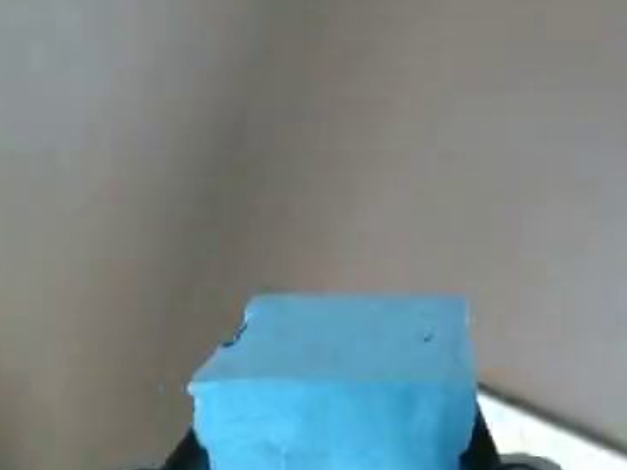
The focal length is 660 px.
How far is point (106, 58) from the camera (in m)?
0.53
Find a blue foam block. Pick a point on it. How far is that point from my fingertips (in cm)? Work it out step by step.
Where the fingertips would meet: pixel (349, 411), depth ≈ 15.6 cm
Blue foam block: pixel (336, 411), depth ≈ 11.7 cm
Ahead = object depth - fingertip depth = 11.7 - 15.6 = -3.9 cm
Right of the fingertips ≈ 0.0 cm
Down from the fingertips ≈ -1.4 cm
Total distance = √(ahead² + right² + down²) = √((-3.9)² + 0.0² + (-1.4)²) = 4.1 cm
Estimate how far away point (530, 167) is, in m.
0.51
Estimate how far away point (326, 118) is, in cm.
52.1
